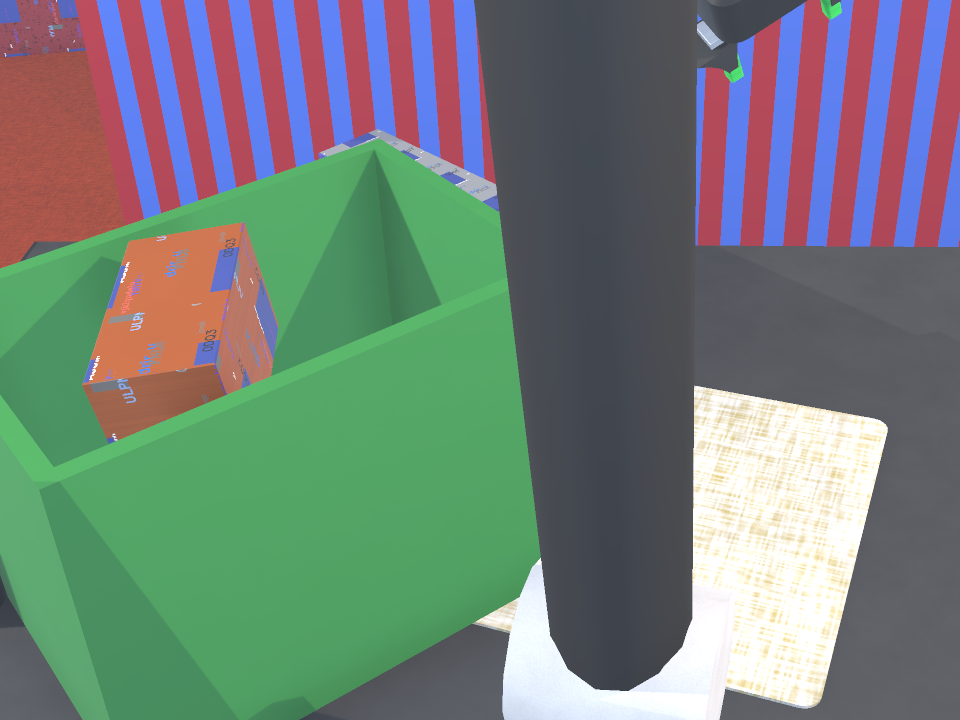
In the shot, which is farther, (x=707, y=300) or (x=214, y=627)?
(x=707, y=300)

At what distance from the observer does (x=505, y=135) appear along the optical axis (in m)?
0.396

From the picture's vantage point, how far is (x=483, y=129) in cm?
137.7

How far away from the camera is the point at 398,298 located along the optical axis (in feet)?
2.948

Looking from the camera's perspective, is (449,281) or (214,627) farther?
(449,281)

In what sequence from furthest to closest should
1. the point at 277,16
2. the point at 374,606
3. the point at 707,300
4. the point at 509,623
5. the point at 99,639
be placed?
the point at 277,16
the point at 707,300
the point at 509,623
the point at 374,606
the point at 99,639

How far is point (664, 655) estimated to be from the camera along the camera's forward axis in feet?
1.875

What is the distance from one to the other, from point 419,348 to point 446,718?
218mm

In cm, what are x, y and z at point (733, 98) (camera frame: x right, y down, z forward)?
(25.0, -25.8, 133.2)

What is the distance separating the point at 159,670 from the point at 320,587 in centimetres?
9.3

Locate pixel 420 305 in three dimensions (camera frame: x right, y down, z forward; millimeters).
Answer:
(-39, -35, 875)

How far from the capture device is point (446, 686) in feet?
2.536

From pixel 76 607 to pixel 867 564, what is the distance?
477mm

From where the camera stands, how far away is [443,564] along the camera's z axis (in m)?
0.769

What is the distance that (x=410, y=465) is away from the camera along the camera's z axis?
71.7cm

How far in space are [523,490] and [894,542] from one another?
25.0 cm

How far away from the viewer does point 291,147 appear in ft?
4.629
